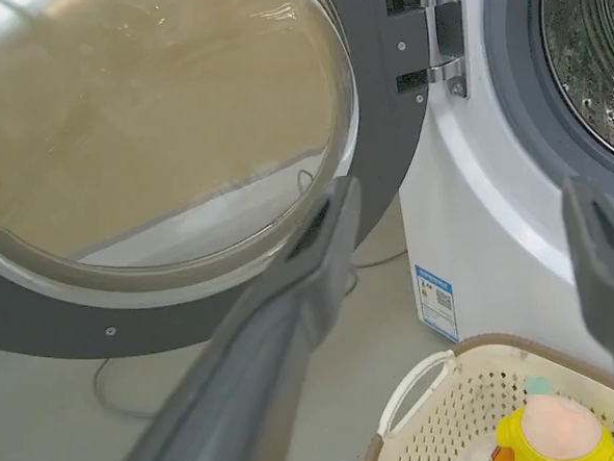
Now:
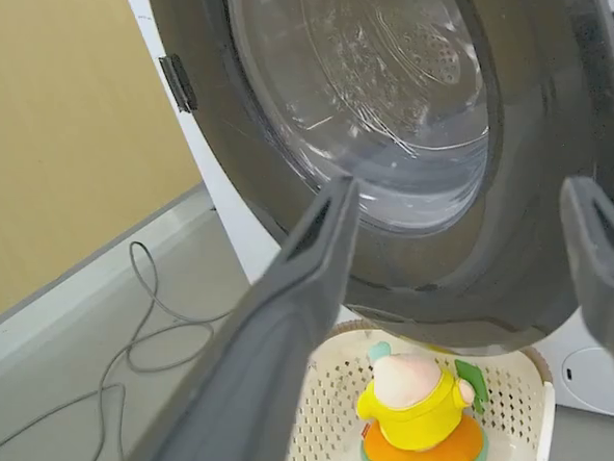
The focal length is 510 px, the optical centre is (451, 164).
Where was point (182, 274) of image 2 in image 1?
hidden
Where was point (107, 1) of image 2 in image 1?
out of view
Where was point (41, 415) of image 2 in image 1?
hidden
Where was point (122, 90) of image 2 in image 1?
hidden
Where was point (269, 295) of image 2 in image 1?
on the gripper
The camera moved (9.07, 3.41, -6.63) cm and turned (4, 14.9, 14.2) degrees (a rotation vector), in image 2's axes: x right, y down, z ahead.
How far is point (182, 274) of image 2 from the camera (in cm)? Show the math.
Same point in image 1: hidden, so can't triangulate
Estimated depth: about 108.4 cm
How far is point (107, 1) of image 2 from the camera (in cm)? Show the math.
Same point in image 1: out of view, so can't triangulate
Estimated depth: about 105.4 cm
